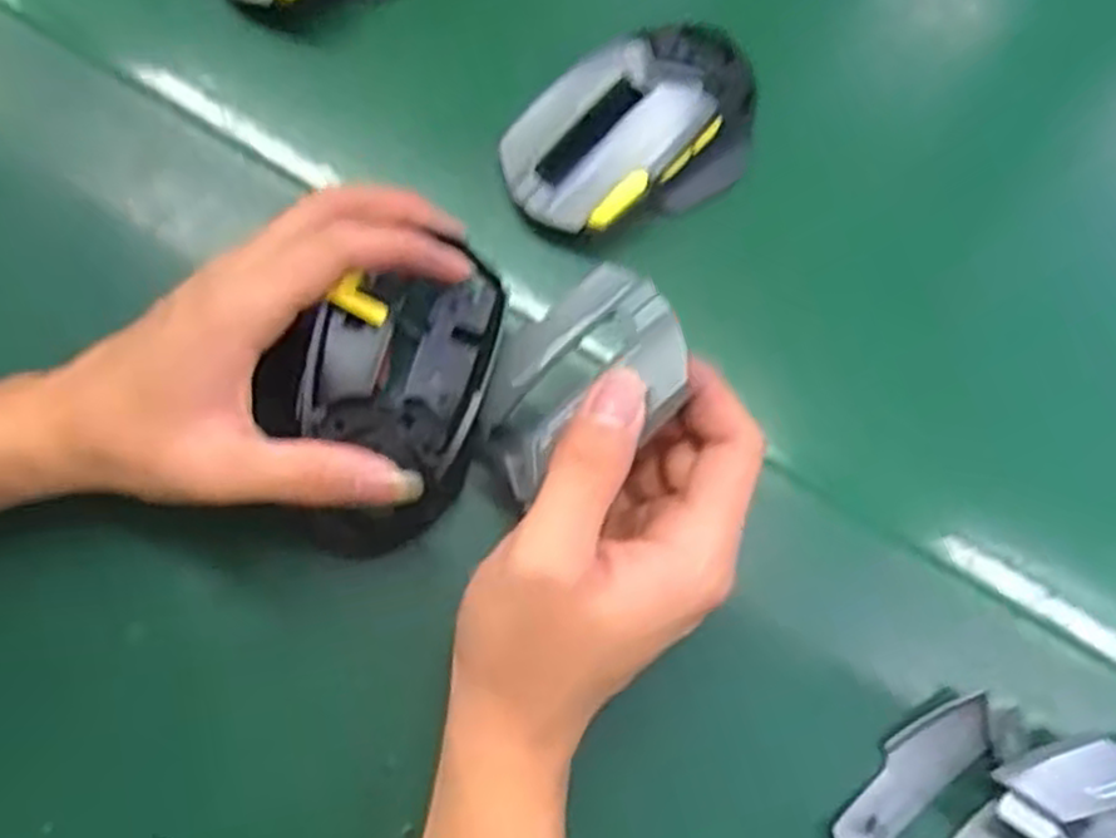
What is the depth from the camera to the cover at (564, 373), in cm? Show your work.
Opposite edges: (481, 437), (679, 320)
Real size parallel to the image plane ≈ 7.5 cm
Size in pixels = √((679 − 481)² + (437 − 320)²) = 230 px
Focal length ≈ 930 px
Distance from the camera = focal length × real size / size in pixels = 930 × 7.5 / 230 = 30.3 cm
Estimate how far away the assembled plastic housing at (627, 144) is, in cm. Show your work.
Opposite edges: (503, 135), (752, 135)
Real size parallel to the image plane ≈ 10.1 cm
Size in pixels = 752 − 503 = 249 px
Distance from the camera = focal length × real size / size in pixels = 930 × 10.1 / 249 = 37.7 cm
